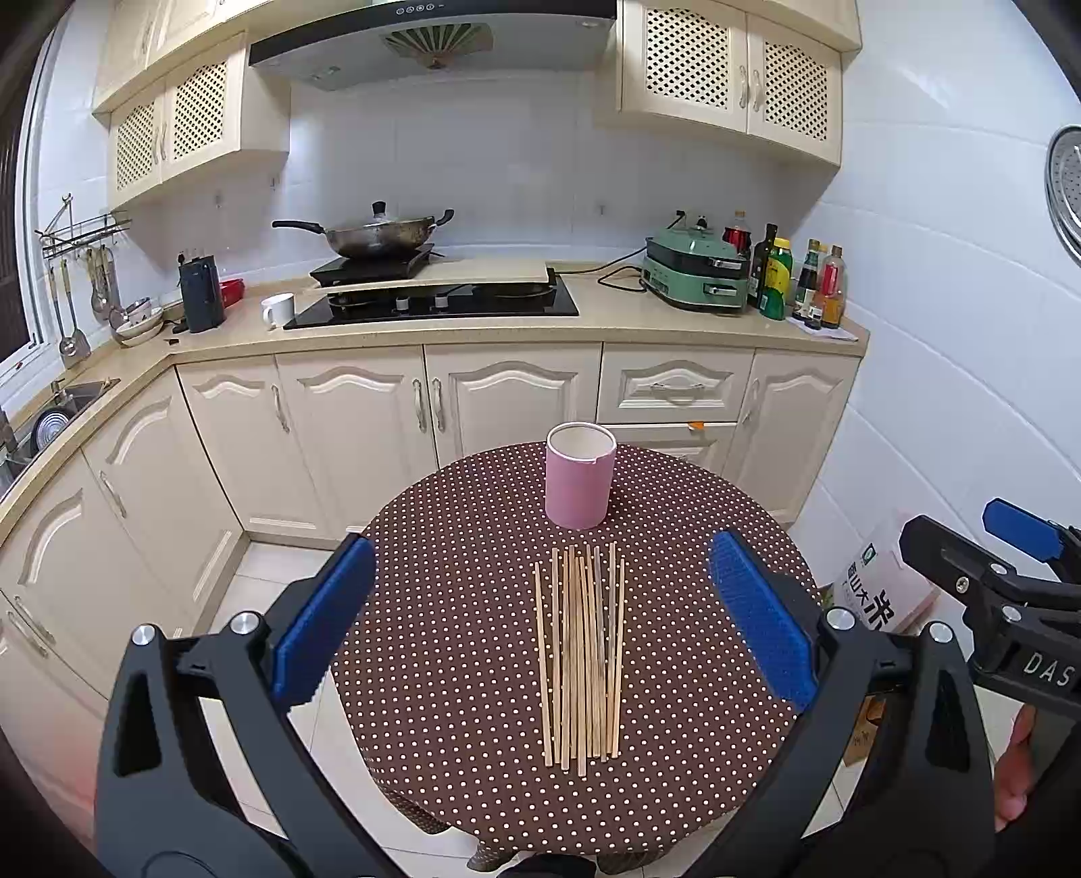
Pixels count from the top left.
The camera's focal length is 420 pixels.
Which way should I slide the picture under the crop box to centre the white mug near [279, 309], left or right?
(A) right
(B) left
(A)
Someone meant to say 'the left one' of the pink paper cup near [580, 461] and the wok near [384, 236], as the camera sees them, but said 'the right one' by mistake. Which did they intend, the wok near [384, 236] or the pink paper cup near [580, 461]?
(A) the wok
(B) the pink paper cup
(A)
If the gripper traveled in a straight line from the camera to each object, which trip would be longer, the green appliance near [688, 266] or the pink paper cup near [580, 461]?
(A) the green appliance
(B) the pink paper cup
(A)
If the green appliance near [688, 266] drifted to the left in the image, would it gain clearance from the white mug near [279, 309]?
(A) yes
(B) no
(B)
Suppose you skip the wooden chopstick near [542, 654] except when it is nearer the camera than the wok near [384, 236]. Do you skip the wooden chopstick near [542, 654]?
(A) no
(B) yes
(A)
Is the claim 'the pink paper cup near [580, 461] is nearer the camera than the green appliance near [688, 266]' true?
(A) yes
(B) no
(A)
